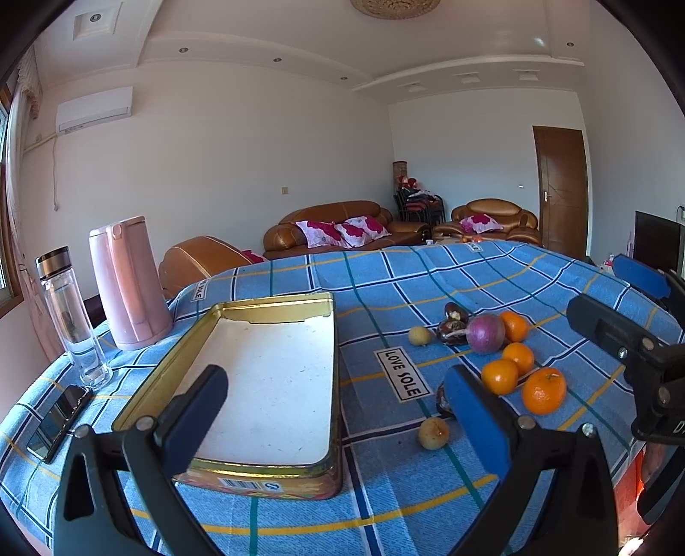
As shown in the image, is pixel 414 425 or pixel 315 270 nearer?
pixel 414 425

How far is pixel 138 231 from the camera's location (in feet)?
1.160

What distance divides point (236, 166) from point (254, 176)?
9.50 inches

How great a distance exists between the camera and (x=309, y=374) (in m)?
0.285

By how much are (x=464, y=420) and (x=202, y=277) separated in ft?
4.546

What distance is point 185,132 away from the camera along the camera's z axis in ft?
6.245

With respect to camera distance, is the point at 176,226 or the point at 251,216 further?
the point at 251,216

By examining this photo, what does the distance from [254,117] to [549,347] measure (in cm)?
318.8

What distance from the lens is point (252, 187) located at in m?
2.604

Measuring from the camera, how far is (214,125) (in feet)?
6.876

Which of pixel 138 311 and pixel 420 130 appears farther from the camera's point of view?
pixel 420 130

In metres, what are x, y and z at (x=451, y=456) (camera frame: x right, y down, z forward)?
(0.092, 0.129, 0.162)

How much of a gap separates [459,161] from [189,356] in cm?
454.9

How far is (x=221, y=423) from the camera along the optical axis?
21.3 centimetres

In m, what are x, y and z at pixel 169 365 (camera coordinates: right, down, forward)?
(-0.194, 0.085, 0.253)

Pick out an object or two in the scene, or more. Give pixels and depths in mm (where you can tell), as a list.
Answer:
- open gold tin (223, 316): 402 mm
- pink kettle (126, 282): 304 mm
- tabletop (385, 273): 504 mm
- purple onion (484, 332): 260 mm
- phone (58, 421)
- clear bottle (69, 316)

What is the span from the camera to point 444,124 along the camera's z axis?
3.475 meters

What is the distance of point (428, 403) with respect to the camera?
0.224 metres
